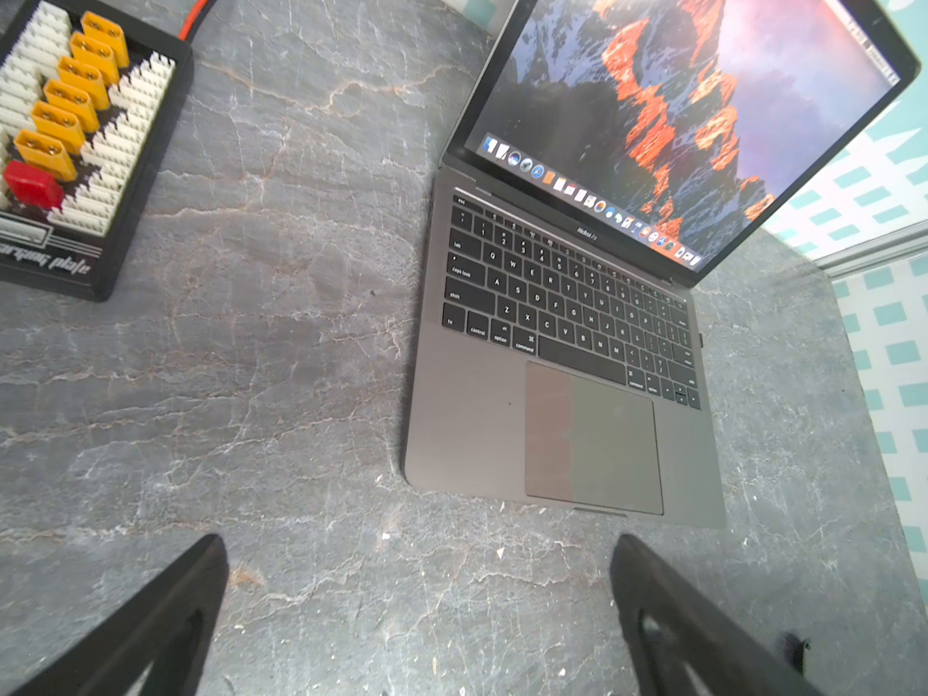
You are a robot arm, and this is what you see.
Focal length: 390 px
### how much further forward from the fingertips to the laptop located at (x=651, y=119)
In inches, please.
Roughly 10.2 in.

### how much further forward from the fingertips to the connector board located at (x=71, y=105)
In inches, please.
Roughly 5.4 in.

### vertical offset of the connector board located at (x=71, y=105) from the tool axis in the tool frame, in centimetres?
Up by 9.7 cm.

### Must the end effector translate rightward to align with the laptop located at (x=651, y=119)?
Yes.

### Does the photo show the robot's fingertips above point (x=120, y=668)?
Yes.

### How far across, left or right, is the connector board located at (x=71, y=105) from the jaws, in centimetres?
Left by 15.4 cm.

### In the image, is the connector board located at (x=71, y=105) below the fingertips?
No.

